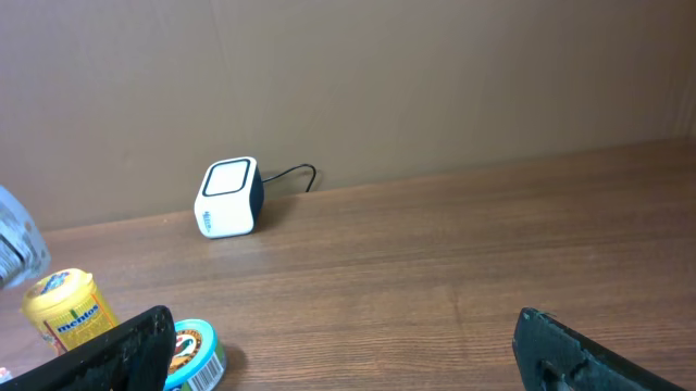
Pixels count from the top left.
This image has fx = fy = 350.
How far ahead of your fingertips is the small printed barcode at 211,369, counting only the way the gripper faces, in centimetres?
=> 14 cm
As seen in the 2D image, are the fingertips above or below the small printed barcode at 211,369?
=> Above
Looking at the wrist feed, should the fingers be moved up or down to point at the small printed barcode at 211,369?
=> Down
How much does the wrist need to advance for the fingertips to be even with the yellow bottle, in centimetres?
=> 17 cm
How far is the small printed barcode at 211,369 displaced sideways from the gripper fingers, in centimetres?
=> 11 cm left
